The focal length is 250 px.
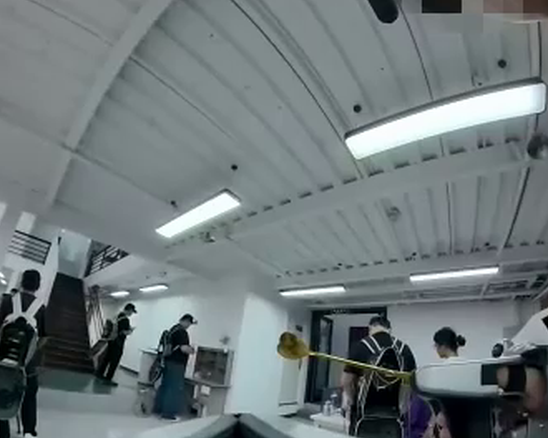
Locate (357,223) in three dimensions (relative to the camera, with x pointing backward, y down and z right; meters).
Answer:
(-3.102, 0.026, 1.027)

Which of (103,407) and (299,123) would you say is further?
(103,407)

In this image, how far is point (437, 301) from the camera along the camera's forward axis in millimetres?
4406

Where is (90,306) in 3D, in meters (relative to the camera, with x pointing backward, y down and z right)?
(-5.198, 2.054, -4.837)

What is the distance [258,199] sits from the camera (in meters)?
2.895

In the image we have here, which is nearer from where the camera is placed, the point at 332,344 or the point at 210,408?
the point at 210,408

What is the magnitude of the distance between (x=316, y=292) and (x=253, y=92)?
3225 millimetres

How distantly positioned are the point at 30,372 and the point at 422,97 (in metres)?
3.732

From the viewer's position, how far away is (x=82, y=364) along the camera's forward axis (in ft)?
12.628

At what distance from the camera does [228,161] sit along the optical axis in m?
2.412

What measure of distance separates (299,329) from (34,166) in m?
5.710

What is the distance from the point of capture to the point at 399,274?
371.1 cm

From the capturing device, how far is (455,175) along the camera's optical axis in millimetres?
1945

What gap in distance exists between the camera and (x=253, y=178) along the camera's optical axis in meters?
2.586

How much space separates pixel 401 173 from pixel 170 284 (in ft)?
16.958

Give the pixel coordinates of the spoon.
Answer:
(346,359)

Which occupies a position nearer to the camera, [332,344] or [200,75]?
[200,75]

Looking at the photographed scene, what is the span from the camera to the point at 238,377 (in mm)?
3567
